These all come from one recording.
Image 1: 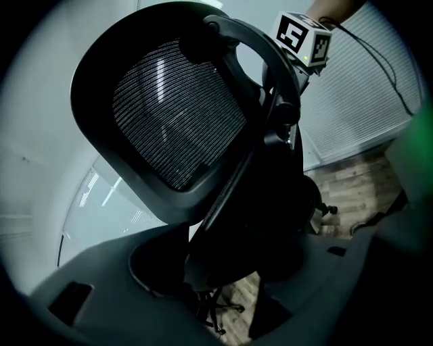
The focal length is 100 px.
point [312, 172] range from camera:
35 inches
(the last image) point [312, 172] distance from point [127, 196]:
92 inches
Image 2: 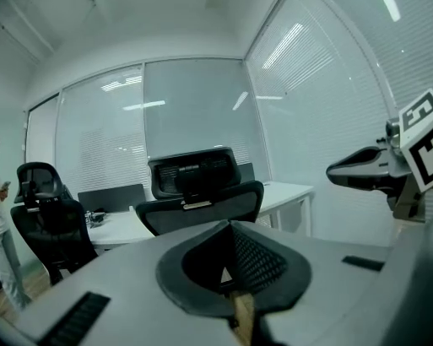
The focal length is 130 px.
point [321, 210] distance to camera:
32 inches
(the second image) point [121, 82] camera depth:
44 inches
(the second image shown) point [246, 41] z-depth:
45 inches
